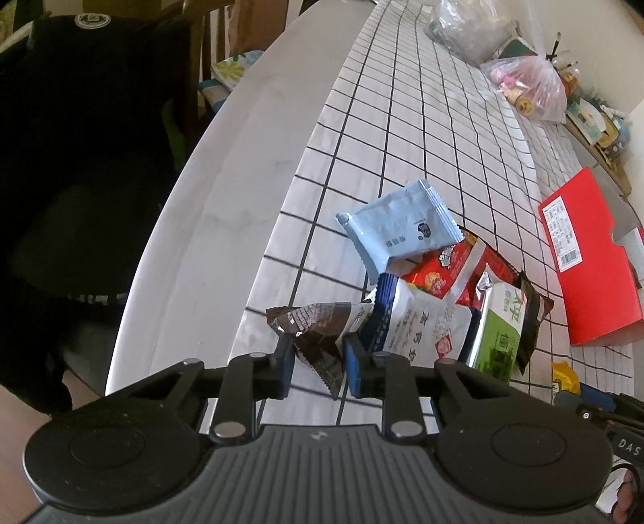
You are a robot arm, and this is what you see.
which farther the pale-blue flat sachet at (399, 230) vs the black-gridded white tablecloth at (403, 121): The black-gridded white tablecloth
distance from the crumpled dark-brown foil snack packet at (322, 331) to the pale-blue flat sachet at (399, 230): 101 mm
closer to viewer the crumpled dark-brown foil snack packet at (322, 331) vs the red-and-silver foil bag at (447, 266): The crumpled dark-brown foil snack packet
the white-and-blue pouch at (419, 327) depth: 177 mm
the red-and-silver foil bag at (447, 266) ↔ the black-gridded white tablecloth at (403, 121) distance: 204 mm
the surface at (511, 140)–the white-and-blue pouch at (419, 327) distance: 445 mm
depth reading for the surface at (511, 140): 413 mm
